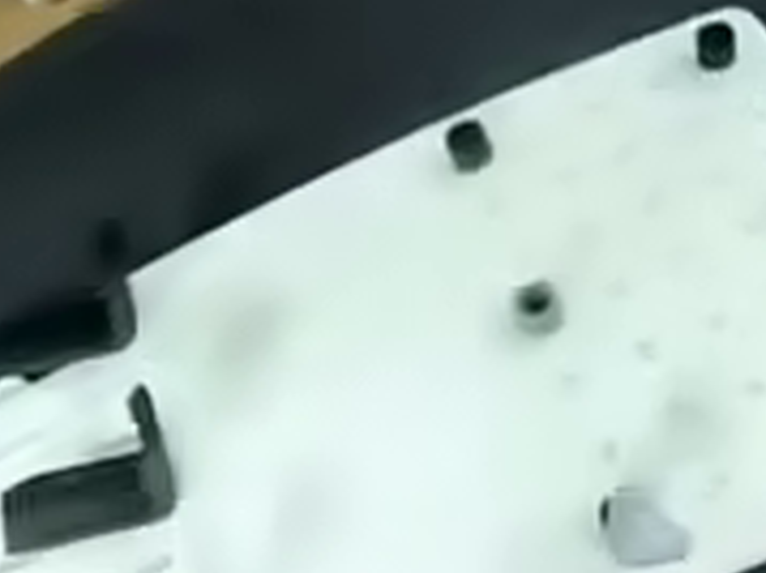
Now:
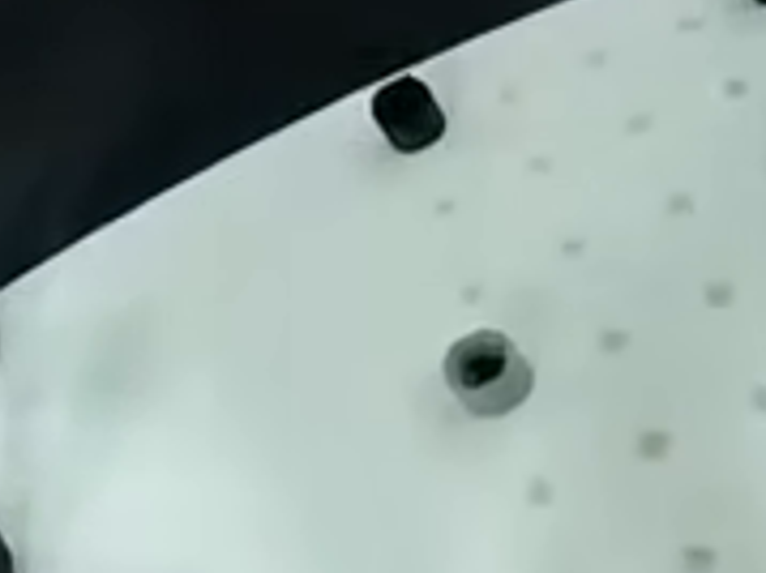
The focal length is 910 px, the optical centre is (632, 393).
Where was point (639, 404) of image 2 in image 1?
[636, 326]
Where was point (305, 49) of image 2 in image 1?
[374, 96]
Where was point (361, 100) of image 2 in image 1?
[432, 134]
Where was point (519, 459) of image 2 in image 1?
[560, 362]
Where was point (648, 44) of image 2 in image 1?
[629, 97]
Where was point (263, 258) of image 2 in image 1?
[365, 243]
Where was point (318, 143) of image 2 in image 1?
[400, 164]
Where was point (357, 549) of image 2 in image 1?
[451, 427]
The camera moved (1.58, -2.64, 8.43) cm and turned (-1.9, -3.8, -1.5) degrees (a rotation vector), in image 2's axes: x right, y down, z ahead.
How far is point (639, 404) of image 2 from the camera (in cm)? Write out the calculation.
In image 1: (636, 326)
Lens distortion: small
Corrected for the turn = (636, 326) rotated by (1.9, 3.8, 1.5) degrees = (699, 296)
Disparity in y = 296 − 404 = -108 px
Pixels from centre = 296 − 393 = -97 px
Depth = (focal length × move down − pixels from centre × move ahead) / disparity = (910 × (-2.64) − (-97) × 8.43) / (-108) = (-2402.4 − (-817.71)) / (-108) = -1584.69 / (-108) = 14.7 cm
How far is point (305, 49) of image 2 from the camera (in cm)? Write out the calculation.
In image 1: (374, 96)
Lens distortion: too large to triangulate
Estimated depth ≈ 20.1 cm
